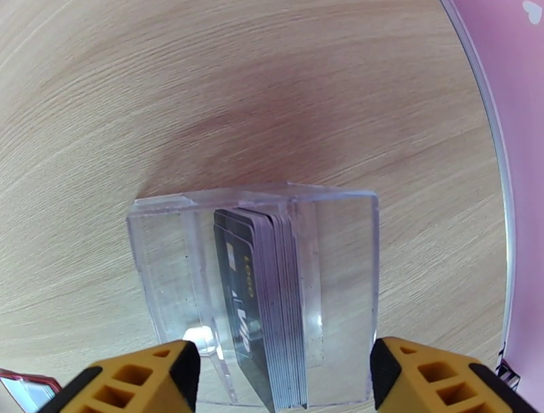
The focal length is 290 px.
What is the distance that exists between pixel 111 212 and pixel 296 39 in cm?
15.2

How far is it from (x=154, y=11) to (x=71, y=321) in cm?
22.6

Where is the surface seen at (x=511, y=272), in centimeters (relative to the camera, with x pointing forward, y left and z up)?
(18.9, -20.7, -5.3)

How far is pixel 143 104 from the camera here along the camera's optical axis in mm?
142

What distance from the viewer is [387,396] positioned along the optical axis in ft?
0.237

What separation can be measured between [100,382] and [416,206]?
18.4cm

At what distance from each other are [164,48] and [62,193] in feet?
0.371

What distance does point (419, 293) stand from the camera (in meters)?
0.178

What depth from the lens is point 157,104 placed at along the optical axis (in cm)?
14.3

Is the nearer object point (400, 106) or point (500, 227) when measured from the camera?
point (400, 106)

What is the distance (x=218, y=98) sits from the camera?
0.481 feet

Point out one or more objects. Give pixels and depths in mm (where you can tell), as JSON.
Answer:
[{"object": "clear case", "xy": [340, 271]}, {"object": "cards", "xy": [262, 298], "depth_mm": 97}]

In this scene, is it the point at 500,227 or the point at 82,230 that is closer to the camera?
the point at 82,230

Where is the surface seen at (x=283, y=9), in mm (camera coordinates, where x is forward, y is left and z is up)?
(141, 0, 125)

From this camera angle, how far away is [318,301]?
0.557 feet

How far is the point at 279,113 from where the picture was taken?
0.152 metres

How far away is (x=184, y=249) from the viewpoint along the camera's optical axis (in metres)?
0.157

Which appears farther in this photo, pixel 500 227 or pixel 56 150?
pixel 500 227
